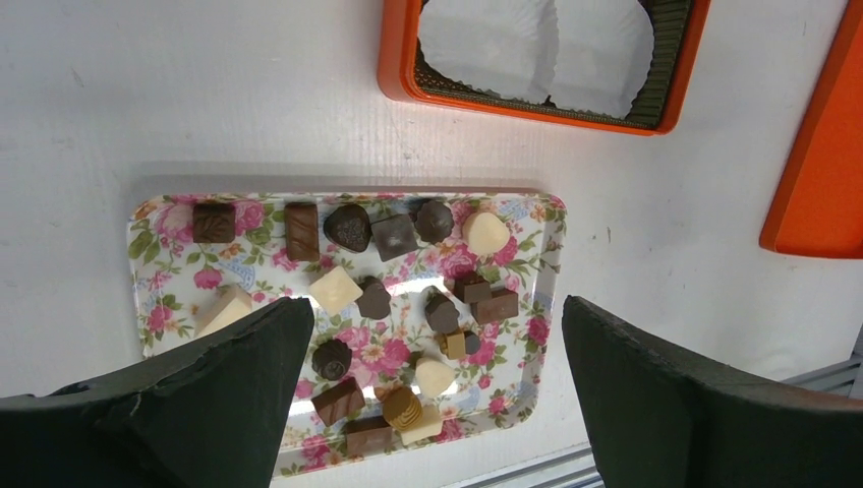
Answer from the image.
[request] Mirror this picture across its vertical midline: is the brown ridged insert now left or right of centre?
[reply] left
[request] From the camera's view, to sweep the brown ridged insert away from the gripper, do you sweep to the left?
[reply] no
